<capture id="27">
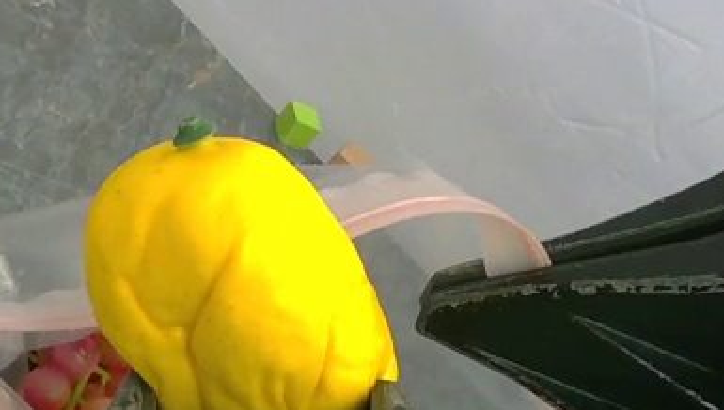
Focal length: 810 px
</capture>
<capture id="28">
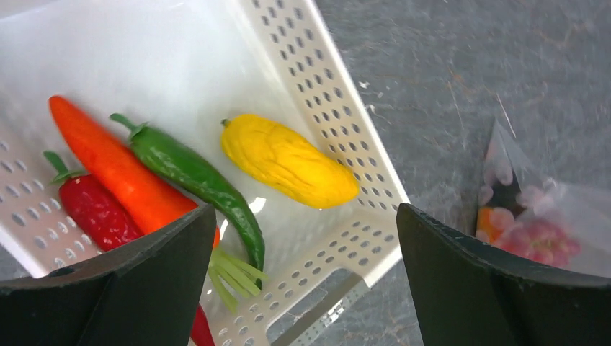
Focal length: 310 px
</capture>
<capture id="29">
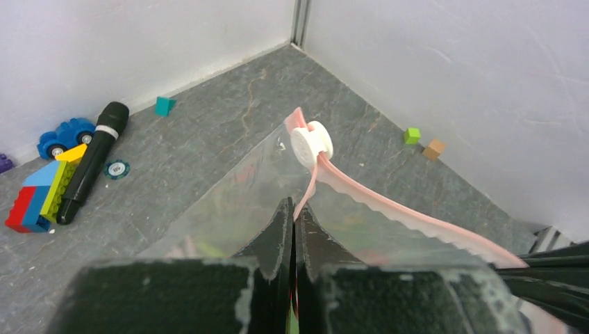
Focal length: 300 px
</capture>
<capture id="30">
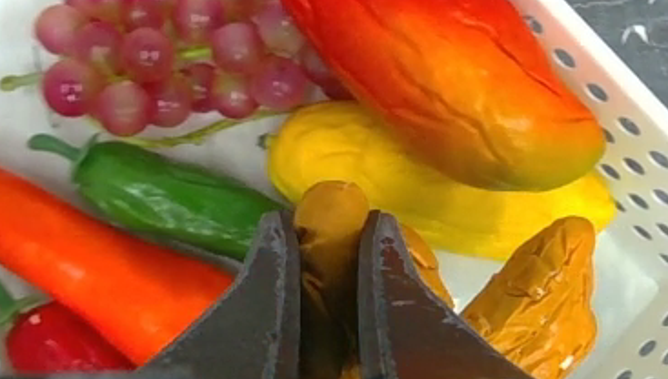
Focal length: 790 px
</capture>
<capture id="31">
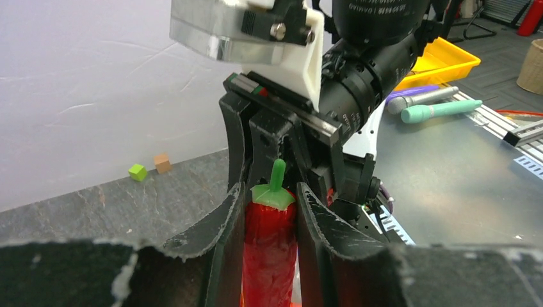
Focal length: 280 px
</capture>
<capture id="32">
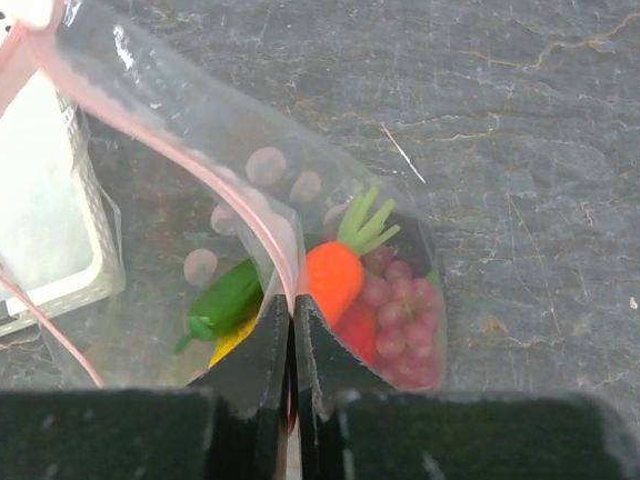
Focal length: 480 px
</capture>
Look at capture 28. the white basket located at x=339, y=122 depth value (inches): 9.7
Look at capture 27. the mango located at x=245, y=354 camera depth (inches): 4.8
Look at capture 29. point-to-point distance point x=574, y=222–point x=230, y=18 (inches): 30.6
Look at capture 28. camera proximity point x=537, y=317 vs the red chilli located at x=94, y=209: point x=537, y=317
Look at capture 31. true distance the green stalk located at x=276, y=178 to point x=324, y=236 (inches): 2.0
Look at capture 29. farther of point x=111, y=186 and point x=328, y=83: point x=328, y=83
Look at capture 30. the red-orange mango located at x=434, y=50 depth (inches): 8.6
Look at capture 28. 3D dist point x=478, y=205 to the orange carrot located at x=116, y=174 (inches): 15.7
